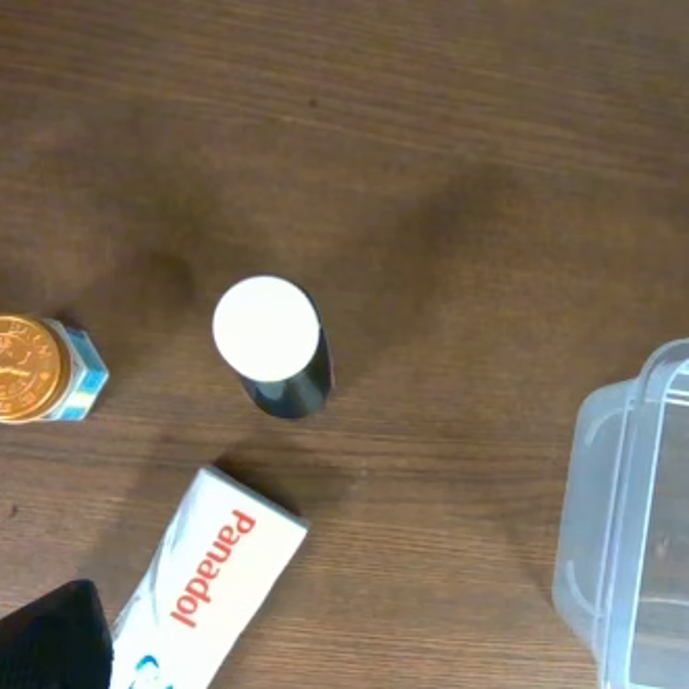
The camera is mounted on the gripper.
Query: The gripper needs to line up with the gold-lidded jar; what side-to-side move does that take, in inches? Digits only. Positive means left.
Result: 6.1
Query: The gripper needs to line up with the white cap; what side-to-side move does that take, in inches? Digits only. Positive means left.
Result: 2.0
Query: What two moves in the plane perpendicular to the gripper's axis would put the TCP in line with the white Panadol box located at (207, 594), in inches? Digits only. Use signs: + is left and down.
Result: (3.6, 4.7)
